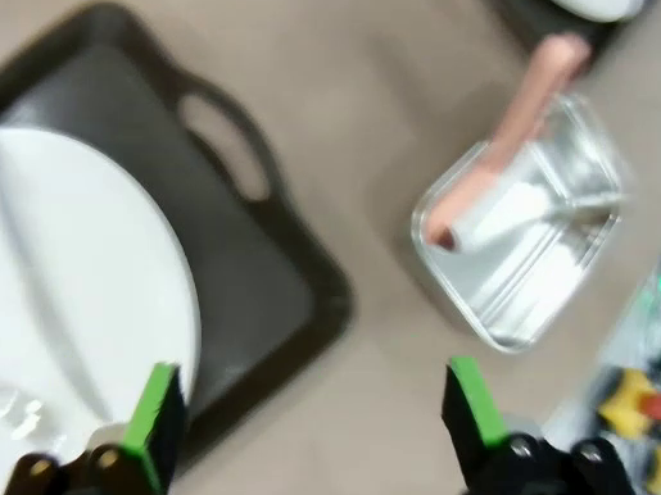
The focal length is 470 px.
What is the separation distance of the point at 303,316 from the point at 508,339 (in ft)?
0.473

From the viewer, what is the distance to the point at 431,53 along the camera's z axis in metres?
0.355

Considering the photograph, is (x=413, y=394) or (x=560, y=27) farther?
(x=560, y=27)

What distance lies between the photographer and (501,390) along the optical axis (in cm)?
35.8

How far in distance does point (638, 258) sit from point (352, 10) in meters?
0.371

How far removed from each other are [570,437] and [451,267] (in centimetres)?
41.4

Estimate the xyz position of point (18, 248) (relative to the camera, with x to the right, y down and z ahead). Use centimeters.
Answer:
(-19.4, 0.1, 24.6)

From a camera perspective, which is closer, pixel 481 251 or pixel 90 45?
pixel 90 45

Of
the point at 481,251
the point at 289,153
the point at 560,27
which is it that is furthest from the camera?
the point at 560,27

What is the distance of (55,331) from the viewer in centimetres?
25.4

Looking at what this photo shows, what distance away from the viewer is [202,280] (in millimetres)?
293

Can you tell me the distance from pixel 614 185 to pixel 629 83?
7.53 inches

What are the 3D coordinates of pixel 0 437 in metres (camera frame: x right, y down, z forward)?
(-0.214, 0.127, 0.234)

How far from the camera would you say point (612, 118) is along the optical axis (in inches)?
16.32

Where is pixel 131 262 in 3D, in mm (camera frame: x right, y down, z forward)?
(-119, 9, 264)

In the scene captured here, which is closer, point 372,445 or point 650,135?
point 372,445

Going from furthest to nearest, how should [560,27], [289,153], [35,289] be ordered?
[560,27]
[289,153]
[35,289]

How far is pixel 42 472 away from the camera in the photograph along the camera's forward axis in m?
0.081

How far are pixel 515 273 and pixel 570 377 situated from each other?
0.122 m

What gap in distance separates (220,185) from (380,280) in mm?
130

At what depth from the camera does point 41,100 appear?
0.268 meters

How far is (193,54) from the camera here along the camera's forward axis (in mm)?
302

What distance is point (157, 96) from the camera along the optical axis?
0.290 metres
